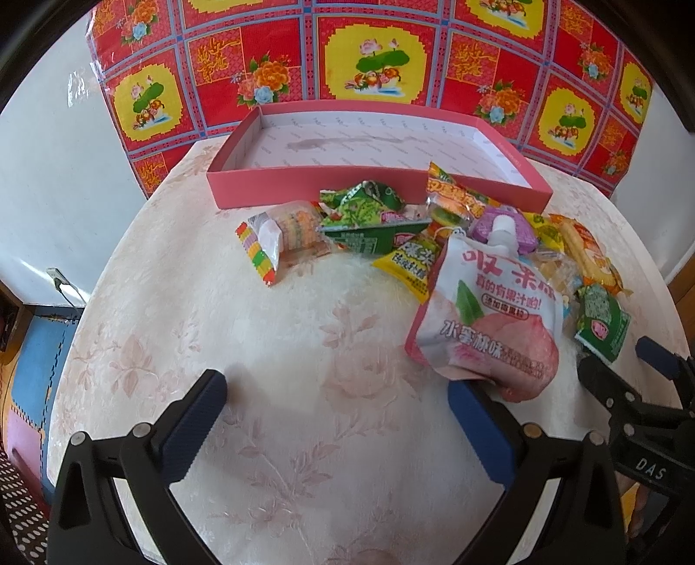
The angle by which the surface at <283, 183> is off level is 87 deg.
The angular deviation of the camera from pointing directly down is 36 deg.
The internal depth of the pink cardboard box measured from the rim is 2.8 cm.
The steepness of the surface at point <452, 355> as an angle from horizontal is 57 deg.
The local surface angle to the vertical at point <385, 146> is 90 deg.
